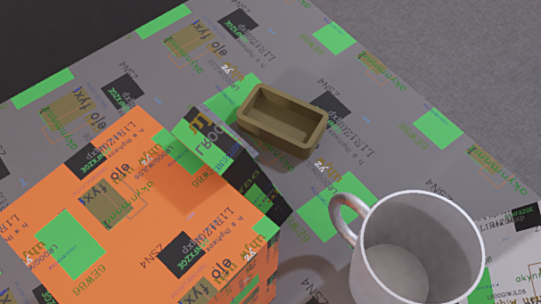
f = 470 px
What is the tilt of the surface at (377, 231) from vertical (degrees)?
5 degrees
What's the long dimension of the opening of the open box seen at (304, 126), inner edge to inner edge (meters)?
0.073 metres
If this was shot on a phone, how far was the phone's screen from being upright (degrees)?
60 degrees
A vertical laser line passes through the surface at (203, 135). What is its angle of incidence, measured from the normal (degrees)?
17 degrees
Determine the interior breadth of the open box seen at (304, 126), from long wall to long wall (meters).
0.038 metres
